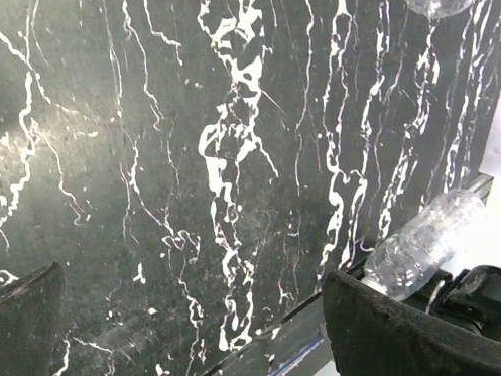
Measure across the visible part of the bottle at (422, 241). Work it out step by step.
True span ≈ 6.3 cm
Endpoints: (407, 222), (441, 264)
Span in pixels = √((441 − 407)² + (264 − 222)²) = 54 px
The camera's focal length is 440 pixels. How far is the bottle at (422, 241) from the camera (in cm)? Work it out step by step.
Distance = focal length × true span ÷ span in pixels = 440 × 6.3 ÷ 54 = 51.3 cm
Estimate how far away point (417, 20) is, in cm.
39.5
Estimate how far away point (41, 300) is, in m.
0.129
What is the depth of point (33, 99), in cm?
20.2
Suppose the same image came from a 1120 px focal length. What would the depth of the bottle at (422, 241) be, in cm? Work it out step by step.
Distance = focal length × true span ÷ span in pixels = 1120 × 6.3 ÷ 54 = 130.7 cm
